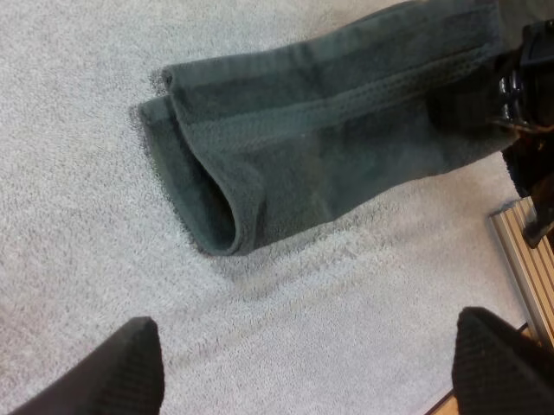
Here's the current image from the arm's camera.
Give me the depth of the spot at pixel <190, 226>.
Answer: 364 millimetres
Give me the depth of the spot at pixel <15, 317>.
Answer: 290 millimetres
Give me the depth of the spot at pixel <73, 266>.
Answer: 315 millimetres
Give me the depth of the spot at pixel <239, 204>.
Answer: 369 millimetres
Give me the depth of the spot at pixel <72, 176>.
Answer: 329 millimetres
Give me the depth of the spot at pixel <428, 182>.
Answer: 543 millimetres
